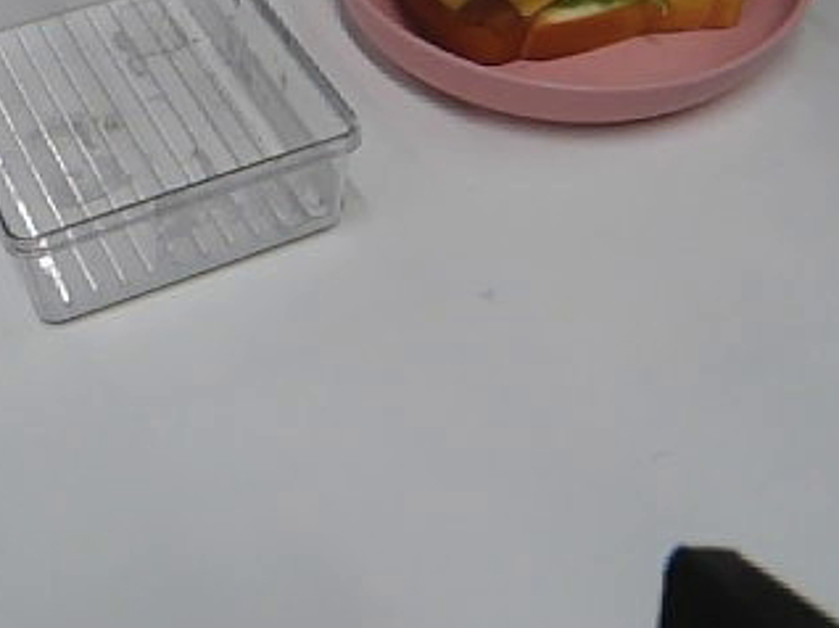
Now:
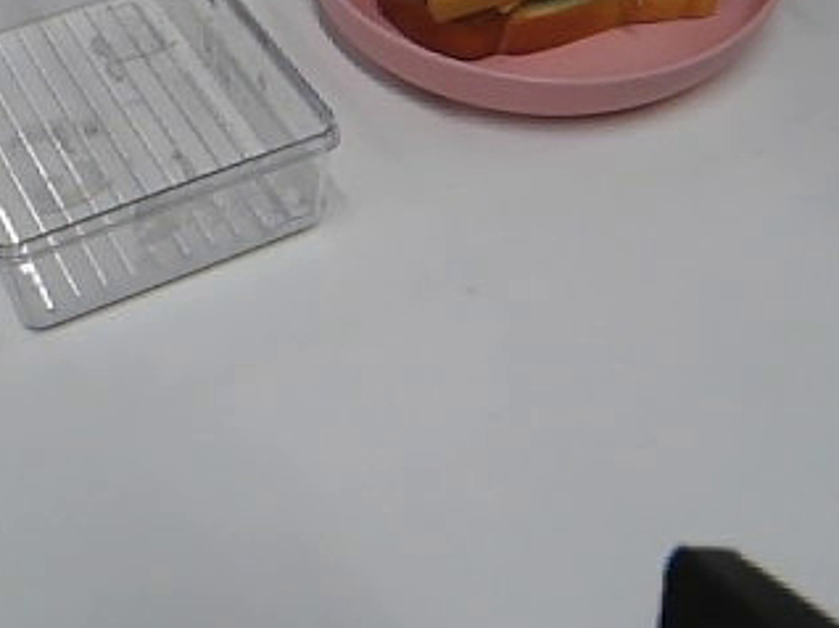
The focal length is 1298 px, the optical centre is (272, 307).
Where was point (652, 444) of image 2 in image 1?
[667, 455]
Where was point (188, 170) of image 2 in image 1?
[208, 167]
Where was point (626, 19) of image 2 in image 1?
[649, 28]
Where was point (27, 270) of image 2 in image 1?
[45, 264]
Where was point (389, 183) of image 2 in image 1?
[408, 186]
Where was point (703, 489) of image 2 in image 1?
[716, 502]
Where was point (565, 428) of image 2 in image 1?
[580, 437]
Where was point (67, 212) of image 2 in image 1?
[86, 207]
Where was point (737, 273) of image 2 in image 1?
[756, 286]
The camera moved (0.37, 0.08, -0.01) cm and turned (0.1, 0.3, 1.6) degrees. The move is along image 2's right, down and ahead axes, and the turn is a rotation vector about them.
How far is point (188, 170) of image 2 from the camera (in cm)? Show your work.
In image 1: (208, 167)
Lens distortion: small
Corrected for the turn = (208, 167) rotated by (-0.1, -0.3, -1.6) degrees = (197, 171)
Shift in x = 197 - 188 = 9 px, too small to triangulate
Depth by eye ≈ 52.1 cm
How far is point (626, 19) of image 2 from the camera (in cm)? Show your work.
In image 1: (649, 28)
Lens distortion: small
Corrected for the turn = (649, 28) rotated by (-0.1, -0.3, -1.6) degrees = (634, 20)
Shift in x = 634 - 626 = 8 px, too small to triangulate
Depth by eye ≈ 56.3 cm
